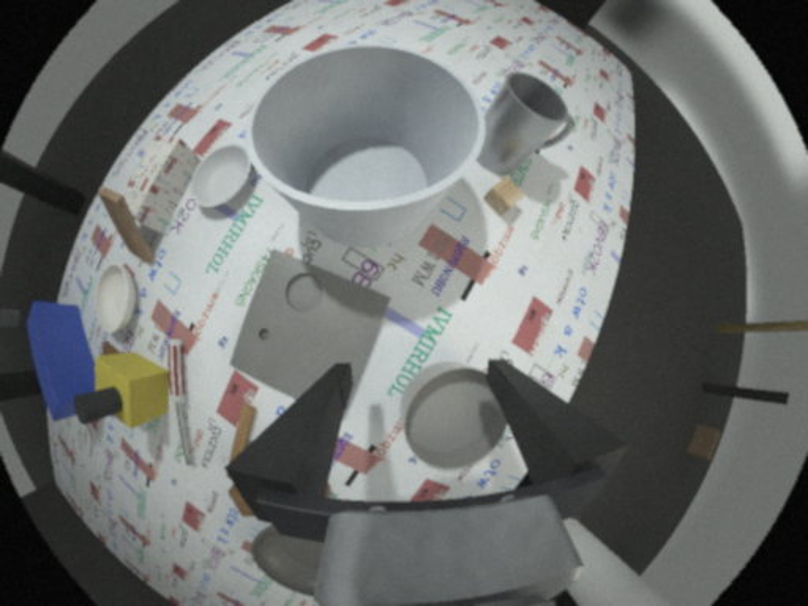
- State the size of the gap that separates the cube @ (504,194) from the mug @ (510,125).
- about 1.6 centimeters
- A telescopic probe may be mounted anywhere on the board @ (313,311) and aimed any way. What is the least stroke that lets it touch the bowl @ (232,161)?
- about 7.1 centimeters
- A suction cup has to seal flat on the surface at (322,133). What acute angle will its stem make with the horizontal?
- about 6°
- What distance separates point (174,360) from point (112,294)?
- about 15.4 centimeters
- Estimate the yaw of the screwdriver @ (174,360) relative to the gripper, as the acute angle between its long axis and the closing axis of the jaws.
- about 86°
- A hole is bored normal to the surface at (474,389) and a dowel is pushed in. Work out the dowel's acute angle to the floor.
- about 90°
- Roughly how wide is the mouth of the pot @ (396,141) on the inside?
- about 14.3 centimeters
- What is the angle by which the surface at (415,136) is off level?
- about 84°
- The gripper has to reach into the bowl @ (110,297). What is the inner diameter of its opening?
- about 7.6 centimeters
